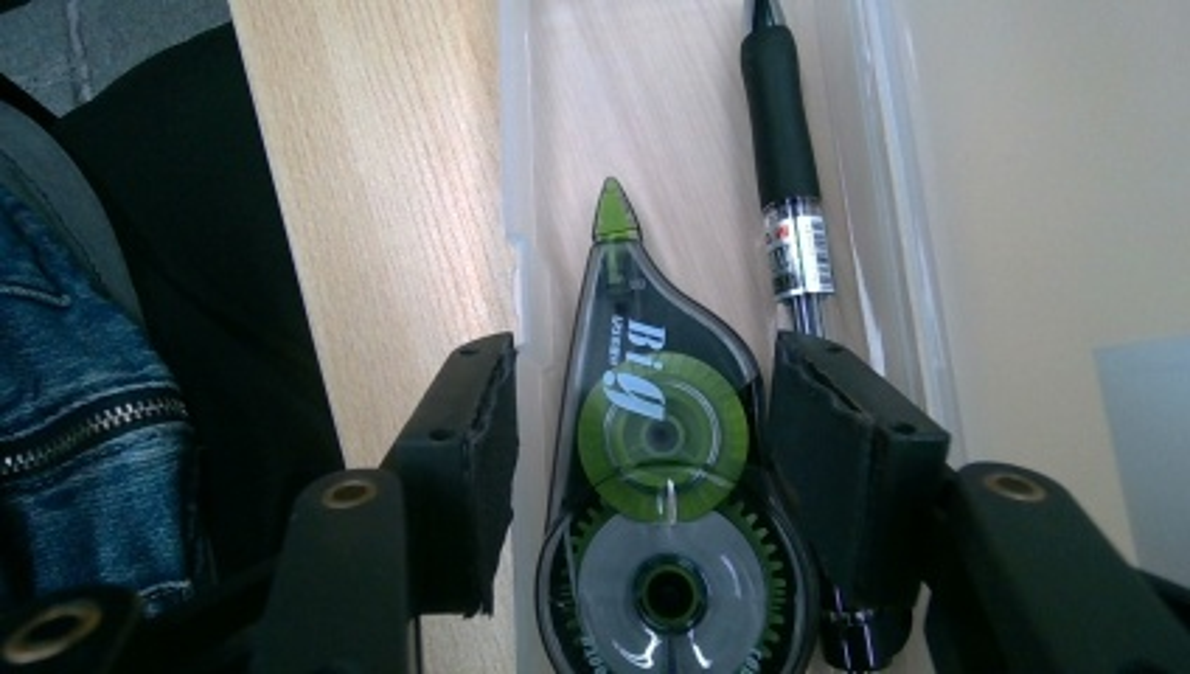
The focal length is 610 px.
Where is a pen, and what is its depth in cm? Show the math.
Location: (787, 175)
Edges: (755, 173), (811, 165)
Size in pixels = √((811 - 755)² + (173 - 165)²) = 57 px
True size ≈ 1.1 cm
Distance from the camera = focal length · true size / size in pixels = 610 · 1.1 / 57 = 11.8 cm
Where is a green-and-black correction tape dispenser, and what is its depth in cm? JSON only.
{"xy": [674, 577], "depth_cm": 8.8}
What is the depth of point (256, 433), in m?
0.227
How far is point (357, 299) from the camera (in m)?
0.140
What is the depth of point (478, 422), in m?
0.077
